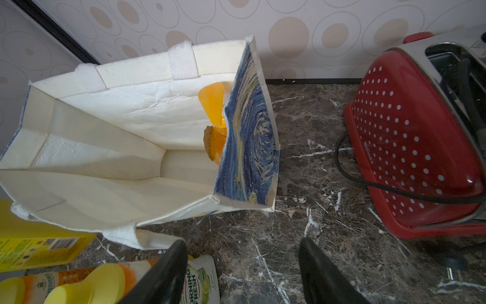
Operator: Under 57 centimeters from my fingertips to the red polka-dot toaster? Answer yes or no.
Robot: Yes.
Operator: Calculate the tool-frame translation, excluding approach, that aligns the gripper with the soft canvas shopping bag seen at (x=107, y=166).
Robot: Left: 27.8 centimeters, down: 9.3 centimeters.
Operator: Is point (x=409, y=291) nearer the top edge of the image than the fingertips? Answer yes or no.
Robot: No.
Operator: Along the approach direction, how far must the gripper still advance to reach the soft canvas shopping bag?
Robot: Roughly 23.2 centimeters.
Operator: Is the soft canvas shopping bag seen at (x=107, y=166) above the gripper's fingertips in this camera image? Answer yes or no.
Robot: Yes.
